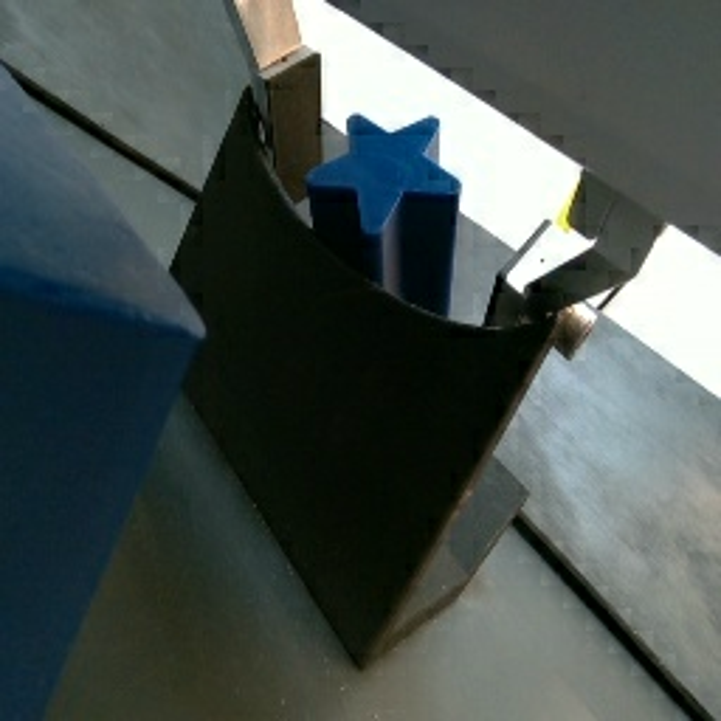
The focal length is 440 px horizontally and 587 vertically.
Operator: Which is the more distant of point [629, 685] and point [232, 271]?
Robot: Point [629, 685].
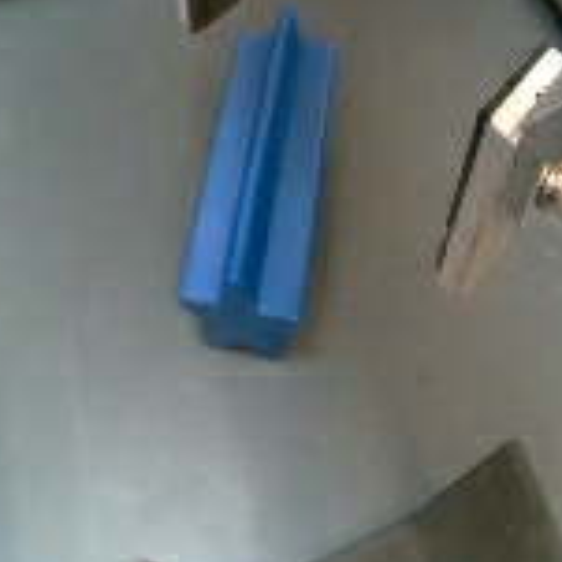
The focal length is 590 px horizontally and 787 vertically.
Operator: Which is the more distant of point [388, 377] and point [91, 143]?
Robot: Point [91, 143].
